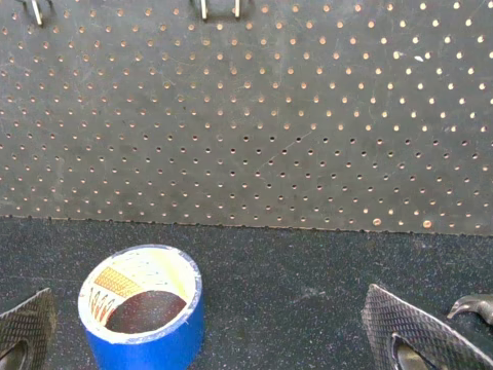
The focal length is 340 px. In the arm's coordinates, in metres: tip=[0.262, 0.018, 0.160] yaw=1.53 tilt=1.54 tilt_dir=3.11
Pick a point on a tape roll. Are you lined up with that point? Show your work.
Tape roll: pixel (140, 303)
Going straight down, the gripper lands: below the picture
Offset right in the picture ≈ -0.066 m
Offset up in the picture ≈ 0.128 m
Picture right, in the arm's axes = (cos(yaw), sin(yaw)) = (cos(1.53), sin(1.53)) = (0.041, 0.999)
Picture up, in the arm's axes = (-sin(yaw), cos(yaw)) = (-0.999, 0.041)
Move = offset right × picture right + offset up × picture up = -0.066 × (0.041, 0.999) + 0.128 × (-0.999, 0.041) = (-0.131, -0.061) m
New position = tip + move = (0.262, 0.018) + (-0.131, -0.061) = (0.131, -0.043) m
Length of the move = √((-0.131)² + (-0.061)²) = 0.145 m
Lined up (within 0.02 m)? 0.145 ≥ 0.02, so no
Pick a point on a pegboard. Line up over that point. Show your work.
Pegboard: pixel (331, 114)
Going straight down, the gripper lands: below the picture
Offset right in the picture ≈ 0.108 m
Offset up in the picture ≈ 0.241 m
Picture right, in the arm's axes = (cos(yaw), sin(yaw)) = (cos(1.53), sin(1.53)) = (0.041, 0.999)
Picture up, in the arm's axes = (-sin(yaw), cos(yaw)) = (-0.999, 0.041)
Move = offset right × picture right + offset up × picture up = 0.108 × (0.041, 0.999) + 0.241 × (-0.999, 0.041) = (-0.236, 0.118) m
New position = tip + move = (0.262, 0.018) + (-0.236, 0.118) = (0.026, 0.136) m
Length of the move = √((-0.236)² + 0.118²) = 0.264 m
Lined up before the move (within 0.02 m)? 0.264 ≥ 0.02, so no
